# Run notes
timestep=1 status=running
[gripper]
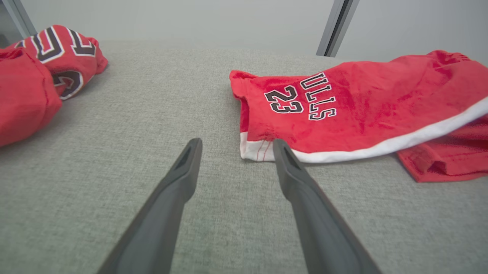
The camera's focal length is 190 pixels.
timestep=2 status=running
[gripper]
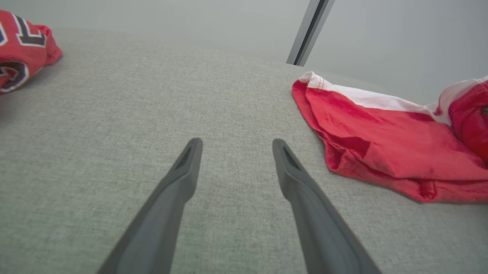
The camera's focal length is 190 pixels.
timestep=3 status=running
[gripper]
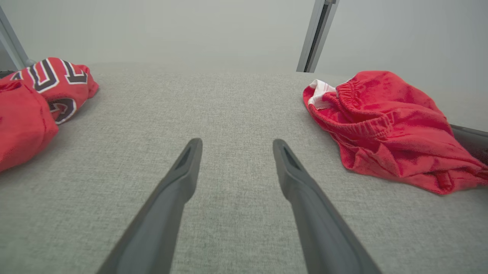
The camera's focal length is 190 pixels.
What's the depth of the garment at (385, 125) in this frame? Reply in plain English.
The scene depth at the garment at (385, 125) is 161 millimeters.
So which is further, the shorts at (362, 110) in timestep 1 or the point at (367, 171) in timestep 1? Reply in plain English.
Checking the shorts at (362, 110) in timestep 1 against the point at (367, 171) in timestep 1, the farther from the camera turns out to be the shorts at (362, 110) in timestep 1.
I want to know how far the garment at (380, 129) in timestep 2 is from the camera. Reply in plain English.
The garment at (380, 129) in timestep 2 appears at a camera distance of 216 millimeters.
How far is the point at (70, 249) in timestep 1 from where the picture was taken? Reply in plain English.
The z-distance from the camera to the point at (70, 249) in timestep 1 is 97 millimeters.
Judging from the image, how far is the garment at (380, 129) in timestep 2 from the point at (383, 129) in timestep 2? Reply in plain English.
The vector from the garment at (380, 129) in timestep 2 to the point at (383, 129) in timestep 2 has a length of 4 millimeters.
